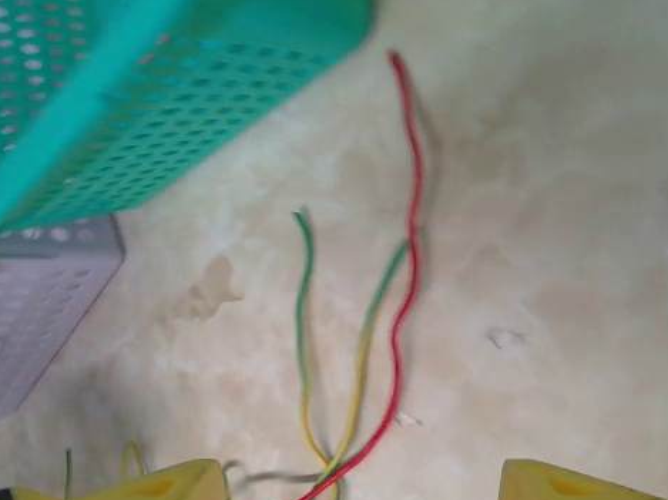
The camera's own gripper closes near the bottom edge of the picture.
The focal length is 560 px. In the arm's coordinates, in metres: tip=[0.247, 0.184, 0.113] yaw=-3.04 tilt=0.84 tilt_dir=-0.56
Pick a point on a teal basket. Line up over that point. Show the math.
Teal basket: at (32, 97)
Where the gripper would land: (580, 398)
Offset right in the picture ~ -0.288 m
Offset up in the picture ~ 0.144 m
Picture right, in the arm's axes = (cos(yaw), sin(yaw)) = (cos(-3.04), sin(-3.04)) = (-0.995, -0.101)
Picture up, in the arm's axes = (-sin(yaw), cos(yaw)) = (0.101, -0.995)
Move = offset right * picture right + offset up * picture up = -0.288 * (-0.995, -0.101) + 0.144 * (0.101, -0.995) = (0.301, -0.114) m
Goal = tip + move = (0.247, 0.184) + (0.301, -0.114) = (0.548, 0.070) m
Distance to move = sqrt(0.301**2 + (-0.114)**2) = 0.322 m
Lined up before the move (within 0.02 m)? 0.322 >= 0.02, so no
